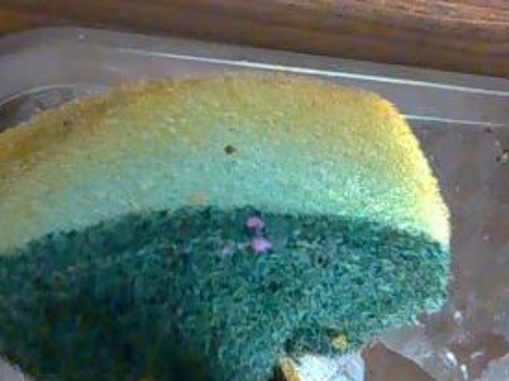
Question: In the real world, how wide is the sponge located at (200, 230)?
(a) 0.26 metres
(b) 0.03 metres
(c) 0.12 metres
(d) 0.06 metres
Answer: (d) 0.06 metres

